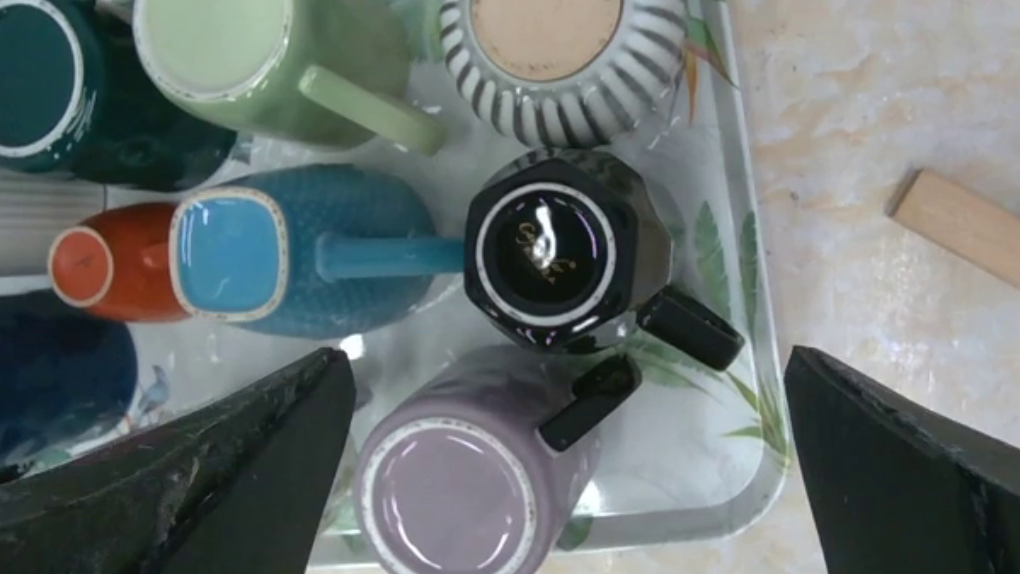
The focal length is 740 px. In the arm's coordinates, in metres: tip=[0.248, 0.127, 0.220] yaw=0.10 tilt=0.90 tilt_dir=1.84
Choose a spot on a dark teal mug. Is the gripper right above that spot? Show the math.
Dark teal mug: pixel (62, 108)
Spot straight below the gripper: (641, 318)
Error right in the picture ≈ -0.243 m
Error up in the picture ≈ 0.085 m
Picture right, in the arm's axes = (cos(yaw), sin(yaw)) = (cos(0.10), sin(0.10)) = (0.995, 0.100)
Picture up, in the arm's axes = (-sin(yaw), cos(yaw)) = (-0.100, 0.995)
Move = error right · picture right + error up · picture up = -0.243 · (0.995, 0.100) + 0.085 · (-0.100, 0.995) = (-0.250, 0.060) m
Target = tip + move = (0.248, 0.127) + (-0.250, 0.060) = (-0.002, 0.187) m
Length of the move = √((-0.250)² + 0.060²) = 0.257 m
Lined up (within 0.02 m)? 0.257 ≥ 0.02, so no
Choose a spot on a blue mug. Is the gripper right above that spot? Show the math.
Blue mug: pixel (0, 375)
Spot straight below the gripper: (641, 318)
Error right in the picture ≈ -0.299 m
Error up in the picture ≈ -0.032 m
Picture right, in the arm's axes = (cos(yaw), sin(yaw)) = (cos(0.10), sin(0.10)) = (0.995, 0.100)
Picture up, in the arm's axes = (-sin(yaw), cos(yaw)) = (-0.100, 0.995)
Move = error right · picture right + error up · picture up = -0.299 · (0.995, 0.100) + (-0.032) · (-0.100, 0.995) = (-0.294, -0.062) m
Target = tip + move = (0.248, 0.127) + (-0.294, -0.062) = (-0.046, 0.065) m
Length of the move = √((-0.294)² + (-0.062)²) = 0.300 m
Lined up (within 0.02 m)? 0.300 ≥ 0.02, so no
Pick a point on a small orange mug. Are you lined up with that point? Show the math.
Small orange mug: pixel (111, 251)
Spot straight below the gripper: (641, 318)
Error right in the picture ≈ -0.251 m
Error up in the picture ≈ 0.025 m
Picture right, in the arm's axes = (cos(yaw), sin(yaw)) = (cos(0.10), sin(0.10)) = (0.995, 0.100)
Picture up, in the arm's axes = (-sin(yaw), cos(yaw)) = (-0.100, 0.995)
Move = error right · picture right + error up · picture up = -0.251 · (0.995, 0.100) + 0.025 · (-0.100, 0.995) = (-0.252, 0.000) m
Target = tip + move = (0.248, 0.127) + (-0.252, 0.000) = (-0.004, 0.127) m
Length of the move = √((-0.252)² + 0.000²) = 0.252 m
Lined up (within 0.02 m)? 0.252 ≥ 0.02, so no
